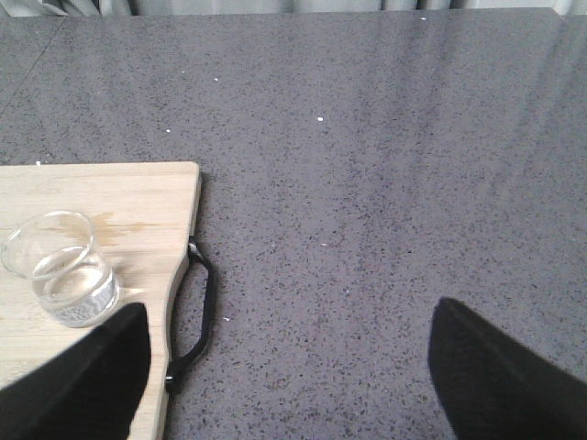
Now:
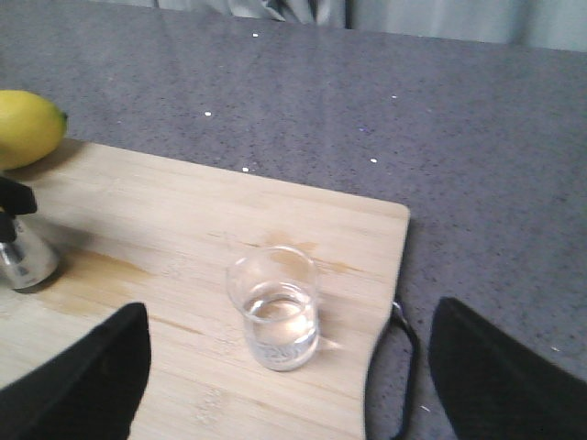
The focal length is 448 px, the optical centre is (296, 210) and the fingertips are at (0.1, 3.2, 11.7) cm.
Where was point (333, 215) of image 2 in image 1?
[127, 184]
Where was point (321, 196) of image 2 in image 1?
[114, 170]
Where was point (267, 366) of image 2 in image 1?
[71, 326]
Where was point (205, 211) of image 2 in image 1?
out of view
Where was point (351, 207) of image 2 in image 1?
[144, 173]
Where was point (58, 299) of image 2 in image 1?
out of view
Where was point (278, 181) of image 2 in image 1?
[68, 165]
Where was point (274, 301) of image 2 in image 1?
[68, 268]
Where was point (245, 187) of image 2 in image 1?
[35, 178]
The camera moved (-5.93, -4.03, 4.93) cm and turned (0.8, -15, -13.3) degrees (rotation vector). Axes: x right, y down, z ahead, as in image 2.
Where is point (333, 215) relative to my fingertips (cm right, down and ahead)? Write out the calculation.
In image 1: (127, 184)
Lens distortion: small
With the camera's turn undone = (127, 184) rotated by (-0.8, 15, 13.3) degrees = (260, 169)
Parallax in x = 260 − 333 = -73 px
Pixels from centre = 260 − 296 = -36 px
Depth = (focal length × move right − pixels from centre × move ahead) ÷ parallax = (448 × (-5.93) − (-36) × 4.93) ÷ (-73) = (-2656.64 − (-177.48)) ÷ (-73) = -2479.16 ÷ (-73) = 34.0 cm
Right of the camera = (x − centre x) × depth ÷ focal length = (333 − 296) × 34.0 ÷ 448 = 2.8 cm
Down from the camera = (y − centre y) × depth ÷ focal length = (215 − 210) × 34.0 ÷ 448 = 0.4 cm
From the fingertips = (right, down, depth) − fingertips = (2.8, 0.4, 34.0) − (0.1, 3.2, 11.7) = (2.7, -2.8, 22.3) cm
Between the fingers? no
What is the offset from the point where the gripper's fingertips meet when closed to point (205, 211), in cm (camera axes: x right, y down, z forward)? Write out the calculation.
In image 1: out of view, so can't triangulate
Depth by eye ≈ 35.7 cm
Right of the camera = (x − centre x) × depth ÷ focal length = (205 − 296) × 35.7 ÷ 448 = -7.3 cm
Down from the camera = (y − centre y) × depth ÷ focal length = (211 − 210) × 35.7 ÷ 448 = 0.1 cm
From the fingertips = (right, down, depth) − fingertips = (-7.3, 0.1, 35.7) − (0.1, 3.2, 11.7) = (-7.4, -3.1, 24.0) cm
Between the fingers? no
